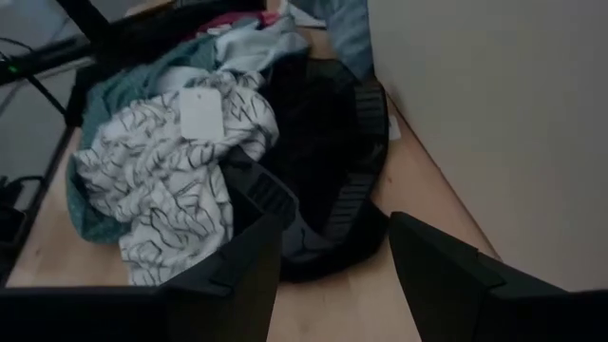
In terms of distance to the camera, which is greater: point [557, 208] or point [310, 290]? Point [310, 290] is further away.
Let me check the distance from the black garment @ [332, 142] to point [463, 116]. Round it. Estimated: 0.10 metres.
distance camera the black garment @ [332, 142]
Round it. About 0.26 metres from the camera.
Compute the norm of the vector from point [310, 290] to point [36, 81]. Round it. Best guess: 0.73 metres.
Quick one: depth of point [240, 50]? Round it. Its depth is about 0.36 metres.
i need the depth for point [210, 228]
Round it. 0.23 metres or so.
